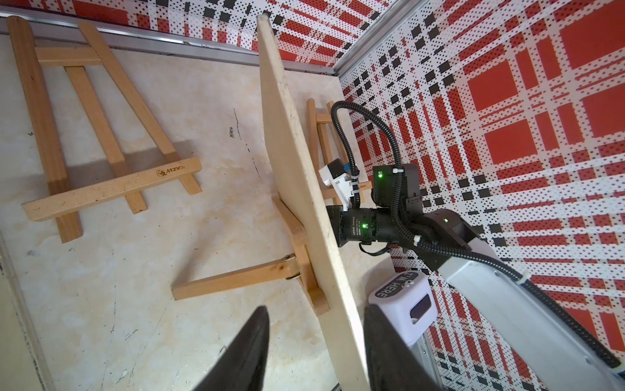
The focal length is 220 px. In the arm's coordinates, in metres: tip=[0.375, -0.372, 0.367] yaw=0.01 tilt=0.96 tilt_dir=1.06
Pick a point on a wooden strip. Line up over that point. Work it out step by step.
Wooden strip: at (55, 205)
Spot straight below the gripper: (201, 286)
Offset right in the image ≈ -0.168 m
Offset up in the image ≈ 0.088 m
Image right, in the arm's axes = (cos(yaw), sin(yaw)) = (cos(0.01), sin(0.01)) = (1.000, 0.010)
Image up, in the arm's axes = (-sin(yaw), cos(yaw)) = (-0.010, 1.000)
Move = offset right × image right + offset up × image up = -0.168 × (1.000, 0.010) + 0.088 × (-0.010, 1.000) = (-0.169, 0.086) m
Target = tip + move = (0.375, -0.372) + (-0.169, 0.086) = (0.206, -0.286) m
Distance to move = √((-0.169)² + 0.086²) = 0.190 m
Lined up to begin with (within 0.02 m)? 0.190 ≥ 0.02, so no
